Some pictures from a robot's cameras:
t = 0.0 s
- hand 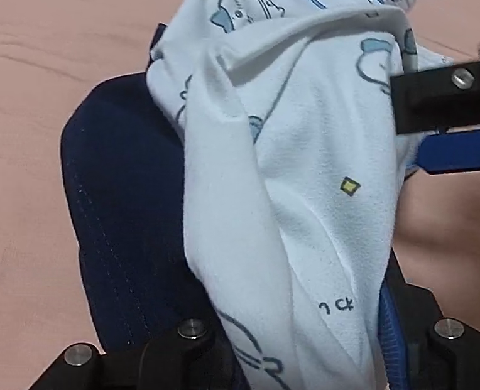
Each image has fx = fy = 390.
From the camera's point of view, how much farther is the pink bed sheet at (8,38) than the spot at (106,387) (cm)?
19.8 cm
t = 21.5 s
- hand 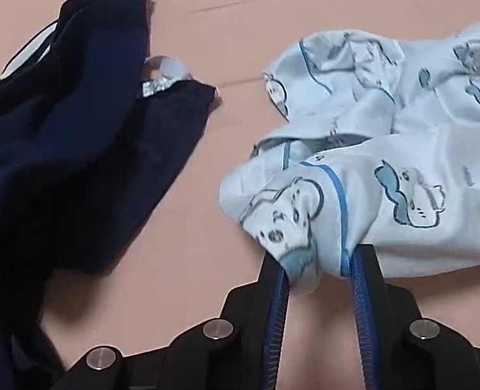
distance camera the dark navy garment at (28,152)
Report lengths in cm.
19.5 cm
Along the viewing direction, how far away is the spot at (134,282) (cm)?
23.3 cm
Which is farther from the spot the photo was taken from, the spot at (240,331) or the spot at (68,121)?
the spot at (68,121)
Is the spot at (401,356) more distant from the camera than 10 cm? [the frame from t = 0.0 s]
nope
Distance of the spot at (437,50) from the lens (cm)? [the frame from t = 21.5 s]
23.2 cm
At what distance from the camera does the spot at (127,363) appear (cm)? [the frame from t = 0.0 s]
8.3 cm
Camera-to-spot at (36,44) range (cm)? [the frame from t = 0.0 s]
27.3 cm
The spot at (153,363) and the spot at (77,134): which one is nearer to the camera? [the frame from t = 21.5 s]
the spot at (153,363)
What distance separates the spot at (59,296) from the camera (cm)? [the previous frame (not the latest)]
19.7 cm
